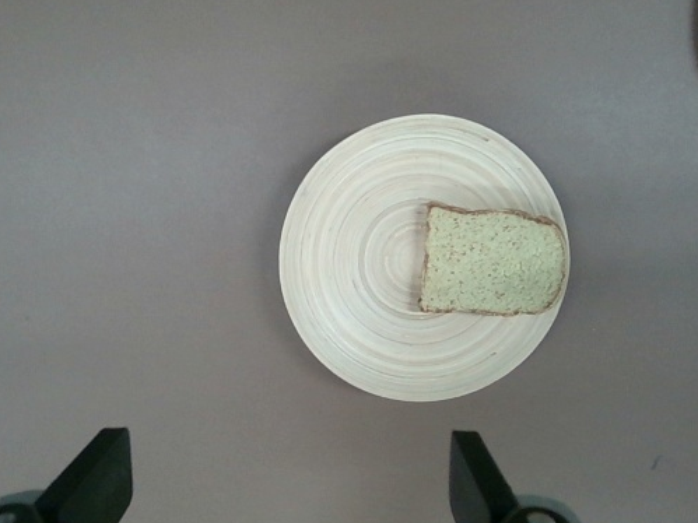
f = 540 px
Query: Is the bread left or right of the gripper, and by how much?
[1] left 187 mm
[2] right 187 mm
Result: [2]
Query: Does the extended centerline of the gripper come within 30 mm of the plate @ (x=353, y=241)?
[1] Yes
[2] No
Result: [2]
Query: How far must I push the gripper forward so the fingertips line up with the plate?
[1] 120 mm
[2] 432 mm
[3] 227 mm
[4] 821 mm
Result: [2]
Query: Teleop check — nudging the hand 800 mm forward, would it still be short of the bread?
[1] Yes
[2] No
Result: [2]
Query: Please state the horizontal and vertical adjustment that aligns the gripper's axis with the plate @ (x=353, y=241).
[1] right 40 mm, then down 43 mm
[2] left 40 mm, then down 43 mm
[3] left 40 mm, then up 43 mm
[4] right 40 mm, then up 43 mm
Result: [4]
